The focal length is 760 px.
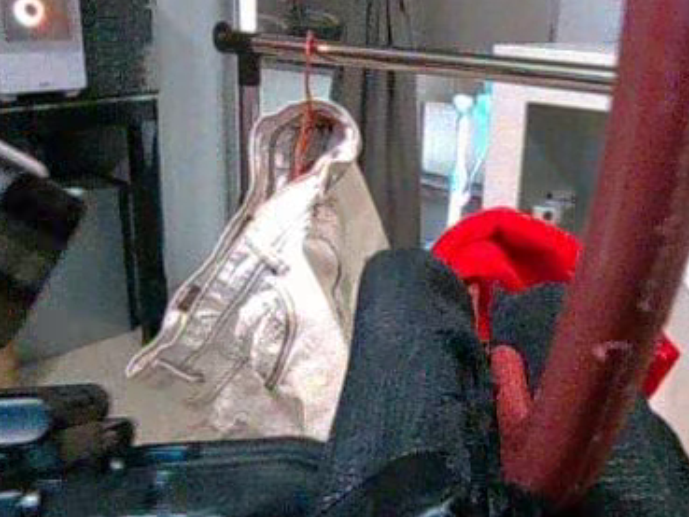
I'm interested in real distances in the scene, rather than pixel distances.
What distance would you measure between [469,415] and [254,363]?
0.613m

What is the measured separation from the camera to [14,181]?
147mm

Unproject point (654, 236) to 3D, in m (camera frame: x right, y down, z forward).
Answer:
(0.022, -0.002, 0.052)

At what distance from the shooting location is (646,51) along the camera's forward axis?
0.161 feet

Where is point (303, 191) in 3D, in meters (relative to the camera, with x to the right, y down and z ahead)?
(-0.034, -0.056, 0.626)

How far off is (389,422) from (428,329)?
0.013 meters

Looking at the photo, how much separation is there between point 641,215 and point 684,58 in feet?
0.037

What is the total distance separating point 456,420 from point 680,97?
0.031 meters

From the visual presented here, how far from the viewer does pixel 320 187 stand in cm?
63.5

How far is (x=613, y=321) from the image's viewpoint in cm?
5.3

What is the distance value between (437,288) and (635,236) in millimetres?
34

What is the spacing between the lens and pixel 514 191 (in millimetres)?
1035

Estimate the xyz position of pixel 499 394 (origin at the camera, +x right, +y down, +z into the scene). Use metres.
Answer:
(0.015, 0.013, 0.070)

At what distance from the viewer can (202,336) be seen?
0.674 meters

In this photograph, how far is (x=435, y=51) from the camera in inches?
24.03

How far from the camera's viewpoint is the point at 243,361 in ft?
2.212

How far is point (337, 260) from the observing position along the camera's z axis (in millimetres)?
659

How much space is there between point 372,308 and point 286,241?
1.740ft
